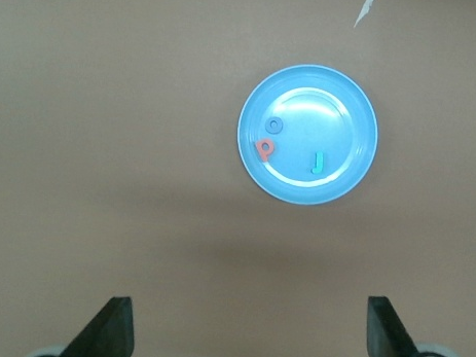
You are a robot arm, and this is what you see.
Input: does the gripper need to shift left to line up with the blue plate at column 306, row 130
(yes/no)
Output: No
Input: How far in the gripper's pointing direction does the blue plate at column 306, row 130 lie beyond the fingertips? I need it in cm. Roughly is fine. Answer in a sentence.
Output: The blue plate at column 306, row 130 is 42 cm ahead.
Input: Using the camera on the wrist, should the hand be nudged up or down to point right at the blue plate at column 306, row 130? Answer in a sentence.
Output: Shift up, then it points at the blue plate at column 306, row 130.
